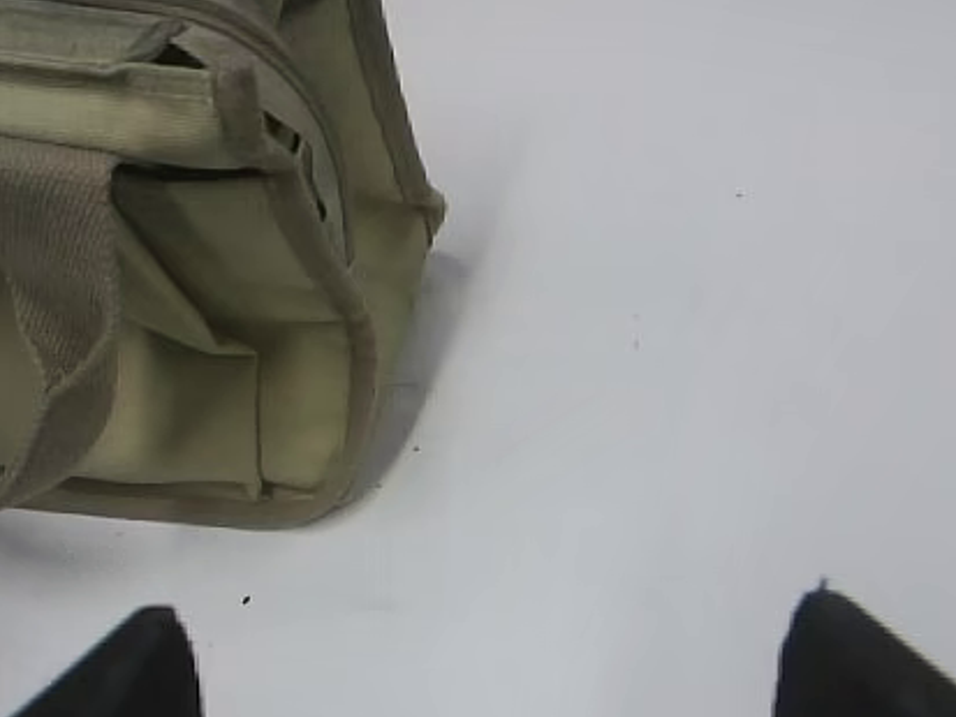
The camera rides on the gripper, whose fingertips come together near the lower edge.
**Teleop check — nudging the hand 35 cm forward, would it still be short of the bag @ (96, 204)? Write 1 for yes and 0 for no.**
0

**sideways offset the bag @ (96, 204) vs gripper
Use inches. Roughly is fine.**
left: 4

